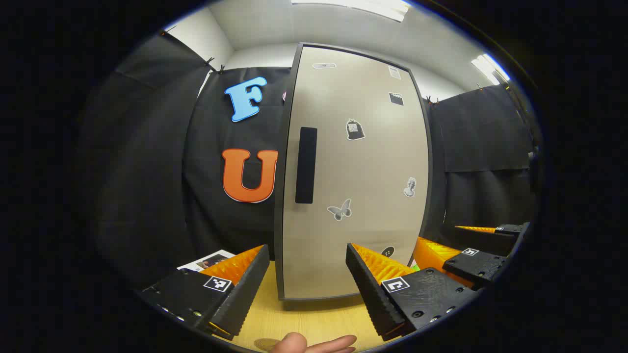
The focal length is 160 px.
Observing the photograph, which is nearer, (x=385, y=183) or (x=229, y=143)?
(x=385, y=183)

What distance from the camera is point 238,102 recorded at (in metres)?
0.735

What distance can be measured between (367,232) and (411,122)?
32.9cm

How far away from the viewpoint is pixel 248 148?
71.4 cm

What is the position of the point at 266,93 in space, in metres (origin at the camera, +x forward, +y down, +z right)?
(0.762, -0.560, -0.267)

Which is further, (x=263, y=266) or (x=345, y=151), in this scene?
(x=345, y=151)

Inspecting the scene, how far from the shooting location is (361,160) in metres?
0.304

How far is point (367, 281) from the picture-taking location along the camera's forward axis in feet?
0.265

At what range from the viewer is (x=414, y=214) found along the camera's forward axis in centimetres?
31.9

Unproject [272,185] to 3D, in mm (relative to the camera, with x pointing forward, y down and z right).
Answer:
(697, 39, -184)

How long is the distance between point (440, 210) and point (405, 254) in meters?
0.783

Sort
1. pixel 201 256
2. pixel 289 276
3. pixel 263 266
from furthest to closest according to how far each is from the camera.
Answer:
pixel 201 256 > pixel 289 276 > pixel 263 266

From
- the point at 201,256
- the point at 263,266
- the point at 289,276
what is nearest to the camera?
the point at 263,266

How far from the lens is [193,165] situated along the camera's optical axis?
66.0cm

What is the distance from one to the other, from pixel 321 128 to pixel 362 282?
0.287 m

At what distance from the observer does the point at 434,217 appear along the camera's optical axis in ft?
2.553

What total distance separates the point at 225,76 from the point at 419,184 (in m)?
1.255

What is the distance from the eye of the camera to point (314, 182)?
0.293 meters

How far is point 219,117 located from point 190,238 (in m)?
0.821

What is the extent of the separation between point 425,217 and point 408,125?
274 mm

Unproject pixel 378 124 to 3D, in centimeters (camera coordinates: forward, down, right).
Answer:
(31.0, -13.7, 14.7)

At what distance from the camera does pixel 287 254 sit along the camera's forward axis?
0.944ft

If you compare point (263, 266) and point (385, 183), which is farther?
point (385, 183)
